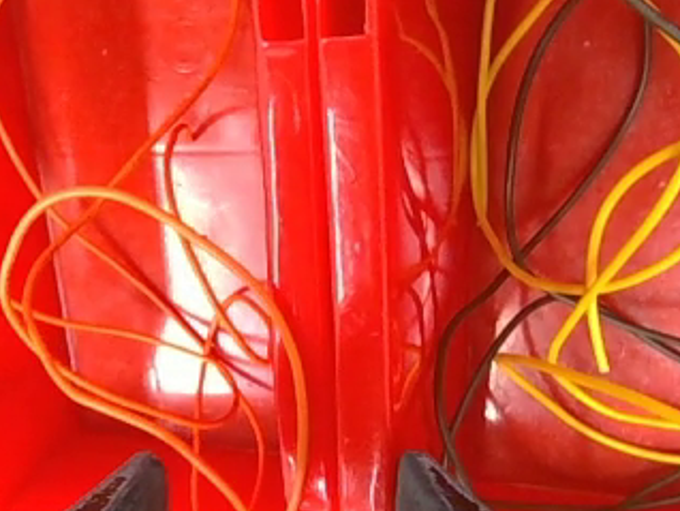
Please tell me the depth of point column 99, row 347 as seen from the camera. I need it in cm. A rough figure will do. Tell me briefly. Estimated at 25 cm.
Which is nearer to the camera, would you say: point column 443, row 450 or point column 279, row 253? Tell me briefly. Point column 279, row 253 is closer.
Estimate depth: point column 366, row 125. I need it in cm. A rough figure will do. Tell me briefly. 13 cm or so.
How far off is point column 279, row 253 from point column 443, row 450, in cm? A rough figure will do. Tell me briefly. Approximately 7 cm.
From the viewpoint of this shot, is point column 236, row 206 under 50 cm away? yes
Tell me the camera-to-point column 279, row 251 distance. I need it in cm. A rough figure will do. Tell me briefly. Around 14 cm.
